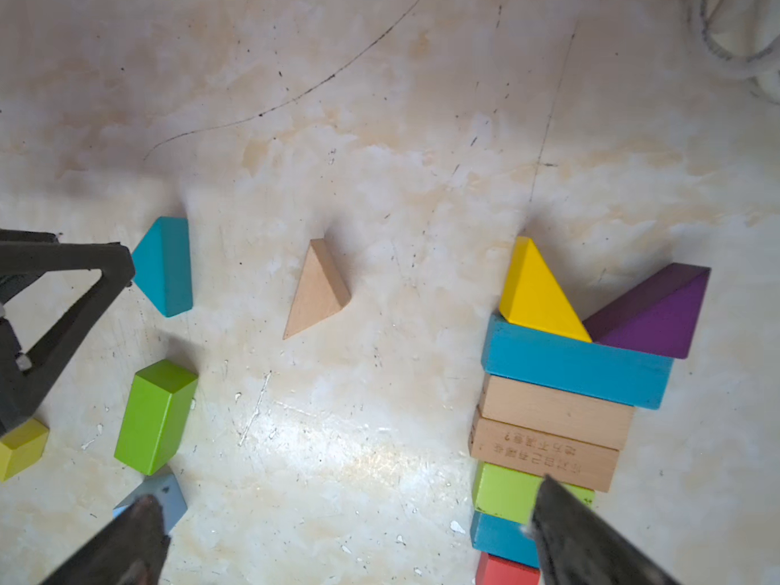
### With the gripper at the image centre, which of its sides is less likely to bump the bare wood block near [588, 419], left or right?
left

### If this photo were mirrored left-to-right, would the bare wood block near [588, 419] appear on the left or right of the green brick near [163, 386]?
left

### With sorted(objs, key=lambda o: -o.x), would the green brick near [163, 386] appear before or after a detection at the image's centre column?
after

